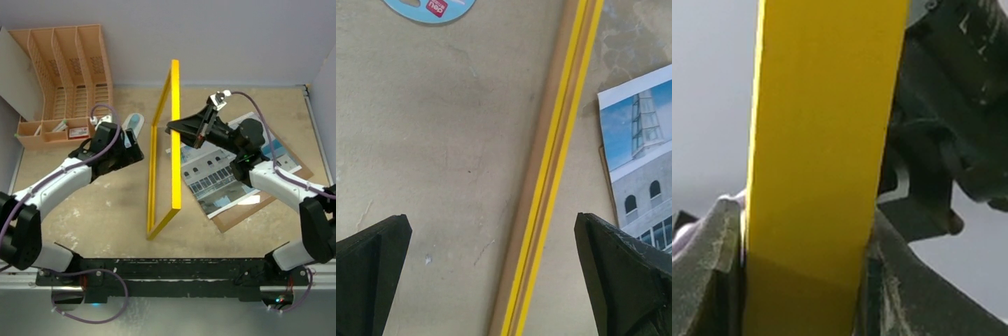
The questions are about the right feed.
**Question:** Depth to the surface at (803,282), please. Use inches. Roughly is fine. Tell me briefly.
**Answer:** From where the picture was taken, the surface at (803,282) is about 5in away.

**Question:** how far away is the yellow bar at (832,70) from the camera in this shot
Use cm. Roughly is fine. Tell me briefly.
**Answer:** The yellow bar at (832,70) has a depth from the camera of 10cm.

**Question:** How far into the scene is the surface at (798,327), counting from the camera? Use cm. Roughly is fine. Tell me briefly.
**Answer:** Seen from the camera, the surface at (798,327) lies at a depth of 12cm.

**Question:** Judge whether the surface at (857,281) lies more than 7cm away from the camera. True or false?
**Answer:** true

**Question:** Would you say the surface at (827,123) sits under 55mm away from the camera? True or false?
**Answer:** false

